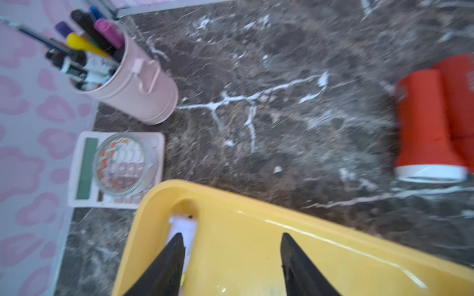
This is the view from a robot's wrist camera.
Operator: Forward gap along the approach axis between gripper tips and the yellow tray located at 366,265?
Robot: Roughly 5.3 cm.
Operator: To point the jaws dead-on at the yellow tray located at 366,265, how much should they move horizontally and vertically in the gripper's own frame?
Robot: The gripper should go 15.8 cm right and 11.7 cm down.
